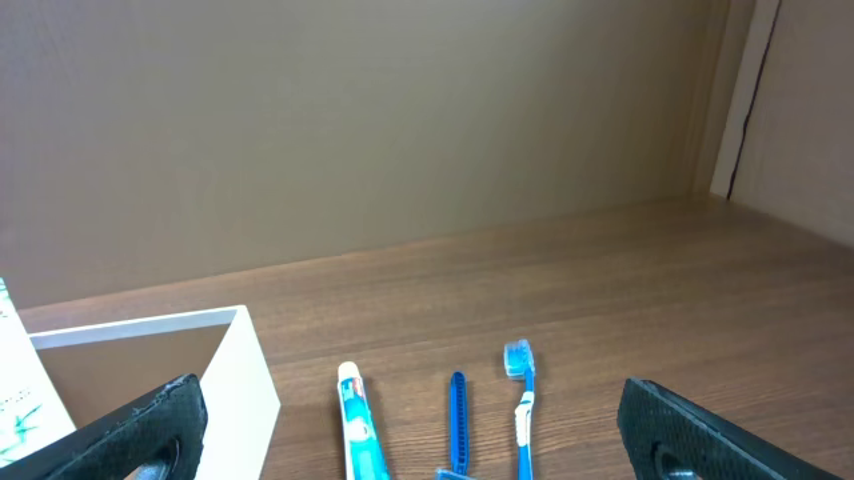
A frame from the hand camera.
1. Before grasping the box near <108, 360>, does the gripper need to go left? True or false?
True.
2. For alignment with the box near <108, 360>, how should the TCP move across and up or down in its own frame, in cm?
Left 23.9 cm, down 14.8 cm.
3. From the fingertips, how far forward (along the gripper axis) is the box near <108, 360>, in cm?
18.3 cm.
